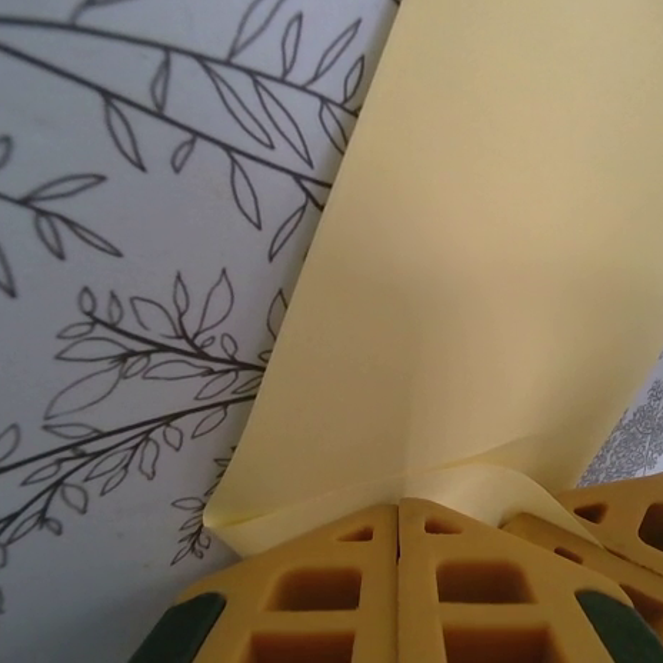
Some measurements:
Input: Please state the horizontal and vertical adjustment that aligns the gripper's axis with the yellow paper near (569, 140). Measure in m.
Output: 0.023 m to the right, 0.061 m up
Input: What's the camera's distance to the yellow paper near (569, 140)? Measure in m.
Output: 0.077 m
